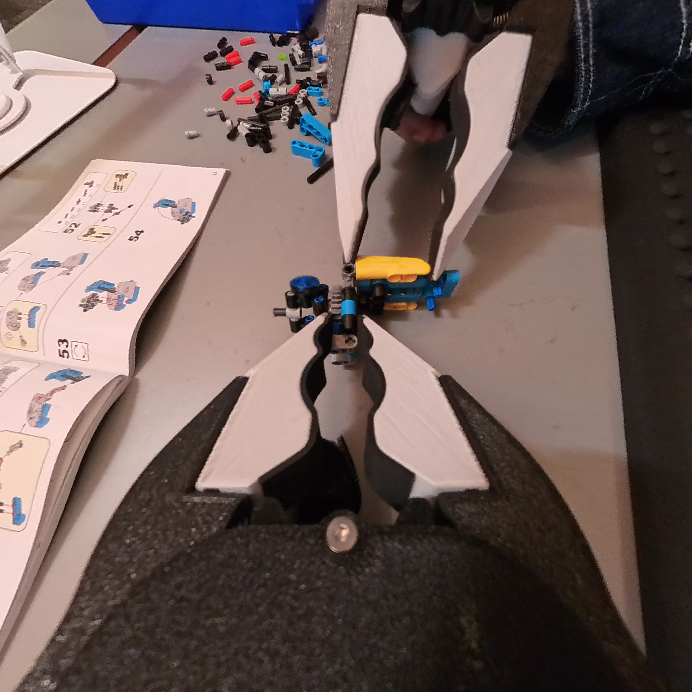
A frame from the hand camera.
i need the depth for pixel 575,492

141 mm

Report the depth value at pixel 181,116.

279 mm

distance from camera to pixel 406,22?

126 mm

